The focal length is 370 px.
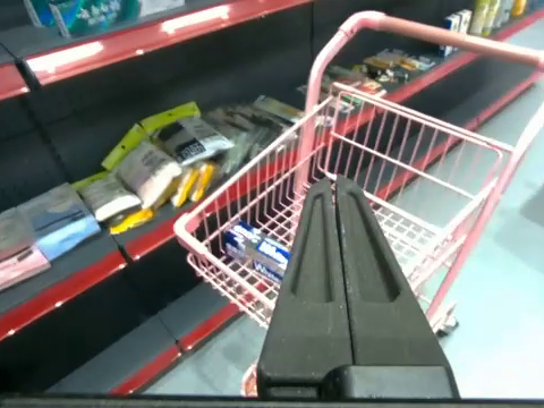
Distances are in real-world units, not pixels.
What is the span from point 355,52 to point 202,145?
823 mm

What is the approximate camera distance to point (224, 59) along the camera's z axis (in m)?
1.113

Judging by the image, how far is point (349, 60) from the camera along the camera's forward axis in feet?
4.669

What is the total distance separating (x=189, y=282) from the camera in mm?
1235

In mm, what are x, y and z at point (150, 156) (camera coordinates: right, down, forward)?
(-308, -118, 961)

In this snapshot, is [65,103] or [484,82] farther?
[484,82]

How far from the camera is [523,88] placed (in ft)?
6.951

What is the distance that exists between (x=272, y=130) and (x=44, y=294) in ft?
2.175

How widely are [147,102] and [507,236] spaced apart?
1357 mm

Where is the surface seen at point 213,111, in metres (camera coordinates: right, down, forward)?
(-0.178, -0.279, 1.142)

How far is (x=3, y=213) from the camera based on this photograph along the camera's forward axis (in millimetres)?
938

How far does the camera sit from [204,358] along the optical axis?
1.176 m

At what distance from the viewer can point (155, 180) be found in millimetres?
910

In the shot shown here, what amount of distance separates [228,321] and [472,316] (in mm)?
799

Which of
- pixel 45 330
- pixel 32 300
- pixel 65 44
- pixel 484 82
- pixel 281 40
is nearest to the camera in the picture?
pixel 65 44

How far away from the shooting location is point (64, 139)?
969 millimetres

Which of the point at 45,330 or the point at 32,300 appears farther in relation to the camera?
the point at 45,330

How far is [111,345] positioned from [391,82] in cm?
123.4

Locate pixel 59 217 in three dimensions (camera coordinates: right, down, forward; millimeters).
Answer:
(-483, 30, 880)

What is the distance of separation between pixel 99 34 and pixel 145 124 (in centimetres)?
41.7

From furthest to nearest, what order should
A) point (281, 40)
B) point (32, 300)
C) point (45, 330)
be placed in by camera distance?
1. point (281, 40)
2. point (45, 330)
3. point (32, 300)

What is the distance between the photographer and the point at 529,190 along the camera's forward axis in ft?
5.082
